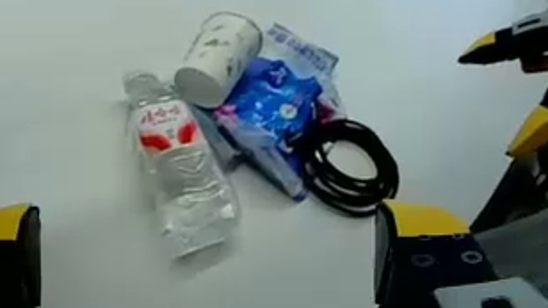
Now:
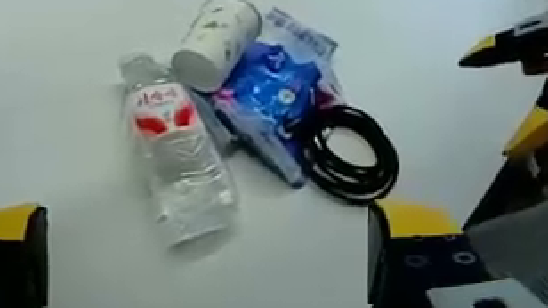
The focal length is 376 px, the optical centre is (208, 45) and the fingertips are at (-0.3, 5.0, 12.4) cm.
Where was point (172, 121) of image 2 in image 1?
[175, 138]
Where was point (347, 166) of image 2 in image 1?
[348, 179]
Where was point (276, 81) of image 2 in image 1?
[278, 96]
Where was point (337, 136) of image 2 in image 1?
[338, 149]
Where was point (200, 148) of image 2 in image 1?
[202, 165]
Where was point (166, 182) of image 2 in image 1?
[170, 197]
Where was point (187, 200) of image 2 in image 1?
[190, 214]
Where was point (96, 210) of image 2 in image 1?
[101, 225]
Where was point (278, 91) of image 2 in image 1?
[280, 106]
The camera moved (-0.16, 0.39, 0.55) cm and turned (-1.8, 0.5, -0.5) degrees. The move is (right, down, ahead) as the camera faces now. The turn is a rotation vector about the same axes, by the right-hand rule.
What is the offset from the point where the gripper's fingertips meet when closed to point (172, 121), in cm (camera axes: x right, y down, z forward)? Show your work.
Match in image 1: (175, 138)
Lens distortion: small
Corrected for the turn = (175, 138) rotated by (1.8, -0.5, 0.5) degrees = (171, 125)
Disparity in y = 125 - 121 = 4 px, too small to triangulate
Depth by eye ≈ 26.7 cm
Right of the camera = (x - centre x) · depth / focal length = (172 - 208) · 26.7 / 376 = -2.6 cm
Down from the camera = (y - centre y) · depth / focal length = (121 - 45) · 26.7 / 376 = 5.4 cm
From the fingertips = (right, down, depth) - fingertips = (-2.6, 5.4, 26.7) - (-0.3, 5.0, 12.4) = (-2.3, 0.4, 14.3) cm
Between the fingers? no
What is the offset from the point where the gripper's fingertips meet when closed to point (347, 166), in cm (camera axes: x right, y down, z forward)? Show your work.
Match in image 1: (348, 179)
Lens distortion: too large to triangulate
Depth by eye ≈ 30.9 cm
Right of the camera ≈ 12.5 cm
Down from the camera ≈ 10.8 cm
From the fingertips = (right, down, depth) - fingertips = (12.5, 10.8, 30.9) - (-0.3, 5.0, 12.4) = (12.8, 5.8, 18.5) cm
Between the fingers? no
